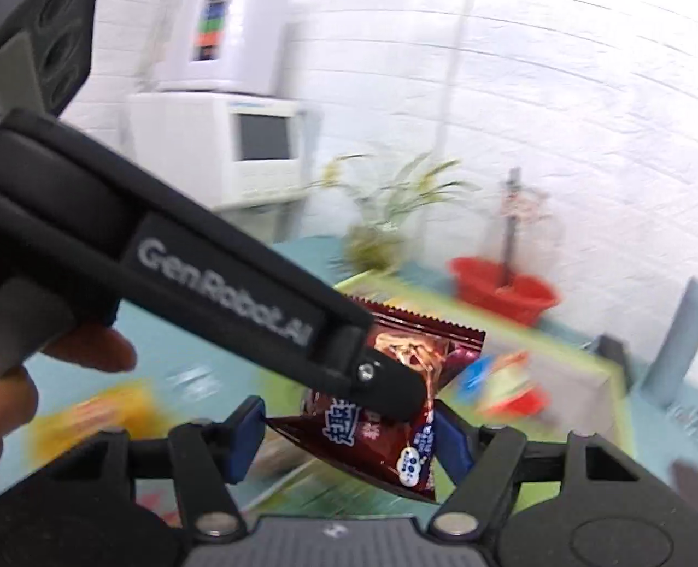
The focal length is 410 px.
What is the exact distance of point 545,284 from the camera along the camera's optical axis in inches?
25.21

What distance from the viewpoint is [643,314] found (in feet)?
1.875

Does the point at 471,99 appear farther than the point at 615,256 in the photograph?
Yes

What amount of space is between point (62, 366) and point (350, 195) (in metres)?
0.661

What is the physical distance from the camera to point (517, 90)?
2.040 ft

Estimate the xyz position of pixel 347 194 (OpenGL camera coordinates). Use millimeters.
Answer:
(-2, 189, -854)

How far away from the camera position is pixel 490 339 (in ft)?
1.234

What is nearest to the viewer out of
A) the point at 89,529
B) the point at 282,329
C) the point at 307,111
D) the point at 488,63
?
the point at 89,529

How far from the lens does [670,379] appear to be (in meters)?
0.440

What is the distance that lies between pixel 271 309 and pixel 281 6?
893 mm

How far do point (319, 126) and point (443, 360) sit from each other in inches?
32.36

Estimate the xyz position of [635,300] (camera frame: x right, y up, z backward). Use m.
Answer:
(0.494, -0.022, -0.577)

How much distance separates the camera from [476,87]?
661 millimetres

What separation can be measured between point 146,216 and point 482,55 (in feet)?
2.497

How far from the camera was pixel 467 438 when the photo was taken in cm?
10.2

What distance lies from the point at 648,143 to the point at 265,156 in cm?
71.9

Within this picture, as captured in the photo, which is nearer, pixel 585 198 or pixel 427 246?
pixel 585 198

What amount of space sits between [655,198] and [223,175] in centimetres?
76.5

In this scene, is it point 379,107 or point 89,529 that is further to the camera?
point 379,107

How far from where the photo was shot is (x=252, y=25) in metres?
0.688

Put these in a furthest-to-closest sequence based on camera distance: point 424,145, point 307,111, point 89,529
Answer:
point 307,111
point 424,145
point 89,529

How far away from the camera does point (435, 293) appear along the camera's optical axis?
2.203 ft

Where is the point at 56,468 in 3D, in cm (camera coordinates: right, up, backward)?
(-5.9, -3.6, -6.0)
